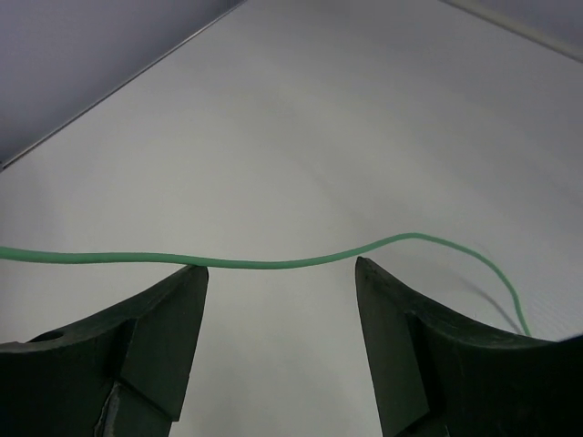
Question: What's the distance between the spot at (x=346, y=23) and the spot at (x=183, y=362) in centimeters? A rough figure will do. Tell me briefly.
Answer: About 49 cm.

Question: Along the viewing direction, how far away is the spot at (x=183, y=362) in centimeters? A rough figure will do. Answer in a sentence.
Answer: It's about 12 cm away.

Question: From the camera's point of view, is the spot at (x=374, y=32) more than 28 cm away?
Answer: yes

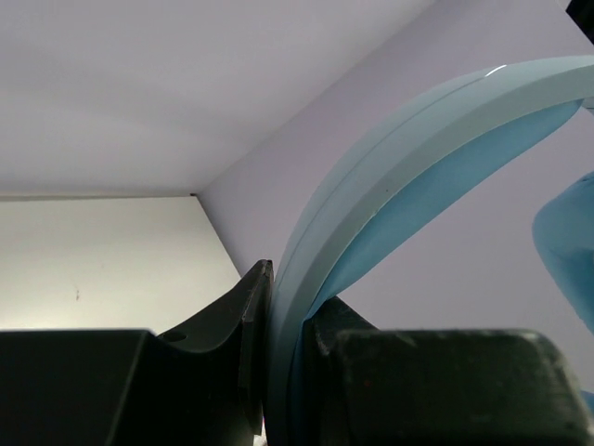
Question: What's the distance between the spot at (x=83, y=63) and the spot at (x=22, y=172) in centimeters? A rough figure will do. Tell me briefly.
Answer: About 24 cm.

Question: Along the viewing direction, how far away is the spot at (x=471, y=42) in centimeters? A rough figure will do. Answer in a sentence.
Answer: It's about 75 cm away.

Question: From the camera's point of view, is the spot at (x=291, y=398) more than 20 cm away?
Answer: no

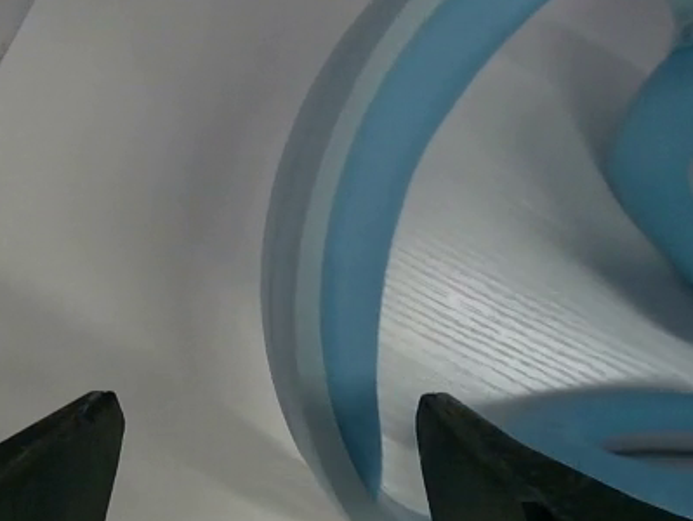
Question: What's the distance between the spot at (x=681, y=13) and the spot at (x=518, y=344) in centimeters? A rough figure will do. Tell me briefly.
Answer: About 11 cm.

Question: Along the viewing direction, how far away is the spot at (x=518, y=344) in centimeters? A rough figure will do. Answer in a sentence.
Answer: It's about 24 cm away.

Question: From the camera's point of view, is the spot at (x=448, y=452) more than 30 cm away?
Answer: no

